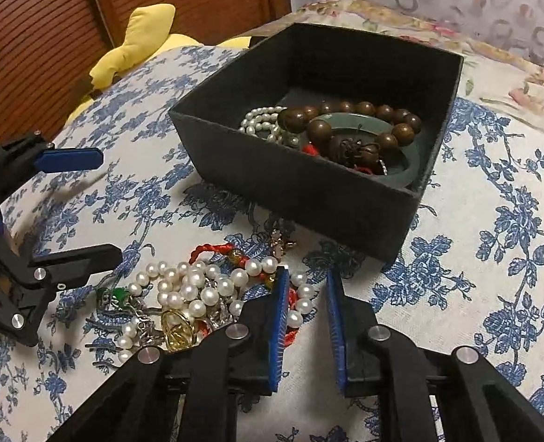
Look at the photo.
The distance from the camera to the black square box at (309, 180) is 0.111 m.
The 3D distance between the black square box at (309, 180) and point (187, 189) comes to 0.100 m.
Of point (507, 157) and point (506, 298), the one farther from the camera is point (507, 157).
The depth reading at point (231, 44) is 0.581 m.
